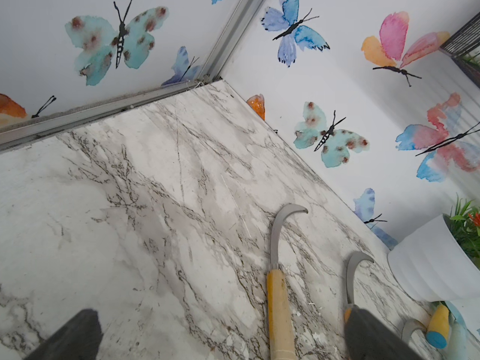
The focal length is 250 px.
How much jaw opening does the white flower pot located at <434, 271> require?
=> The span of the white flower pot located at <434, 271> from edge to edge is 4.5 inches.
